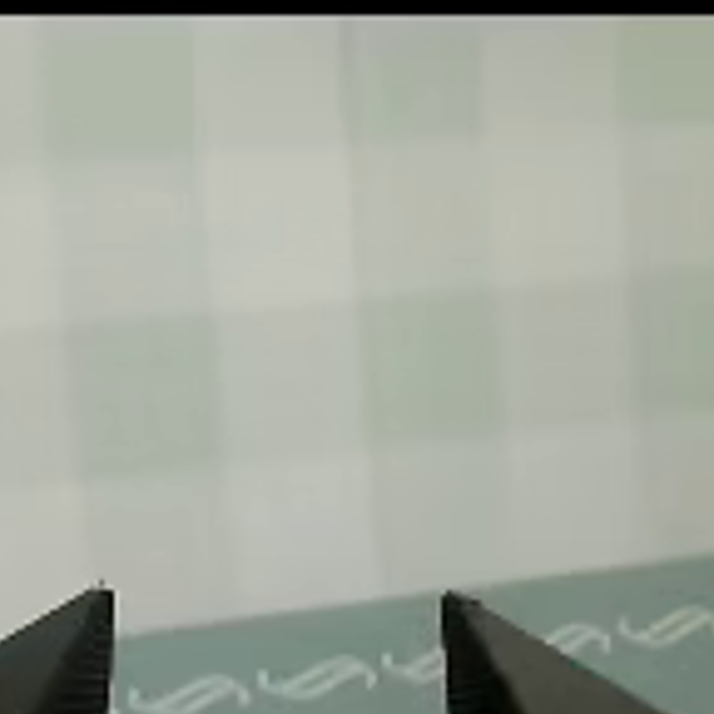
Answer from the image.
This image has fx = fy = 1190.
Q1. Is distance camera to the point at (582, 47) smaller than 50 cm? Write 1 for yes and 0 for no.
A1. 1

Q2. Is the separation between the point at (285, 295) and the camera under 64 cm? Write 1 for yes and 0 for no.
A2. 1

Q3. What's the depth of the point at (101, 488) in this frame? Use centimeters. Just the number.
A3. 30.6

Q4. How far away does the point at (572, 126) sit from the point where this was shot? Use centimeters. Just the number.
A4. 34.1

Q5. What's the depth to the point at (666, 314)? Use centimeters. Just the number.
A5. 34.6

